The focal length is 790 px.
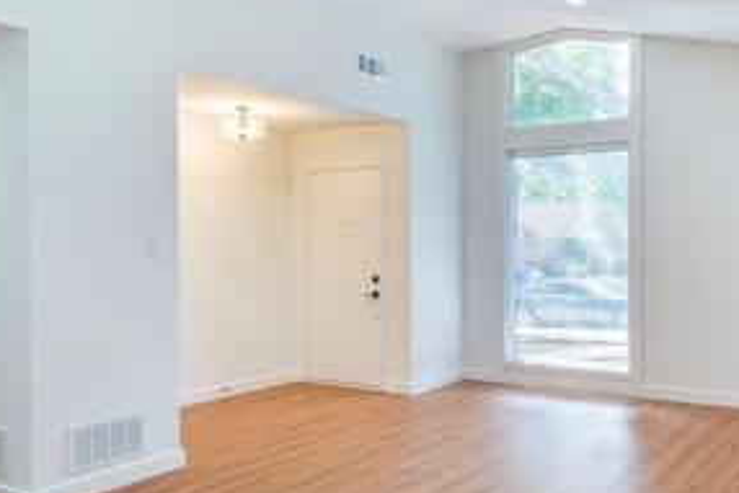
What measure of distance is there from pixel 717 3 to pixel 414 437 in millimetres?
3518

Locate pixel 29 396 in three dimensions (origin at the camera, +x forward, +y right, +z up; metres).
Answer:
(4.19, -1.67, -0.75)

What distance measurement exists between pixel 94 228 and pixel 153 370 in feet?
2.95

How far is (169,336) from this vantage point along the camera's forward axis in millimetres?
4868

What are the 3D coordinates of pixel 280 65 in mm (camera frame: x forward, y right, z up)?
(5561, -584, 1242)

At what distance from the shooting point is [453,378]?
7559mm

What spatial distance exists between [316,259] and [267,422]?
1.98 meters

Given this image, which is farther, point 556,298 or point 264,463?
point 556,298

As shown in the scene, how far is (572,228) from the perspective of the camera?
7.11m

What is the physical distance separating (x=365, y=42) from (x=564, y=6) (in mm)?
1595

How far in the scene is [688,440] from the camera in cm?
520

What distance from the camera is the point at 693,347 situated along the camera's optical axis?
638 cm

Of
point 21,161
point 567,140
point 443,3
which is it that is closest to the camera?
point 21,161

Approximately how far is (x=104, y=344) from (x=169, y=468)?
870 mm

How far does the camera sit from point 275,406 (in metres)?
6.66

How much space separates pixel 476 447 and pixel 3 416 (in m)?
2.75

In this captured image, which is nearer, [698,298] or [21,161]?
[21,161]

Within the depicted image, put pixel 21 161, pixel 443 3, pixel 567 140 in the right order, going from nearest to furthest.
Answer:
pixel 21 161
pixel 443 3
pixel 567 140

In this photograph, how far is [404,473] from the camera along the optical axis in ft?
15.2

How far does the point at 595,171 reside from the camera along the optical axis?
22.9 ft

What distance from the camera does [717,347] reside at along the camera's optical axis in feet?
20.6

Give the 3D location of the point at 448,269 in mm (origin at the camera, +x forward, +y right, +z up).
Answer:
(7468, 775, -222)

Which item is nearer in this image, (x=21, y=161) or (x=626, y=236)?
(x=21, y=161)
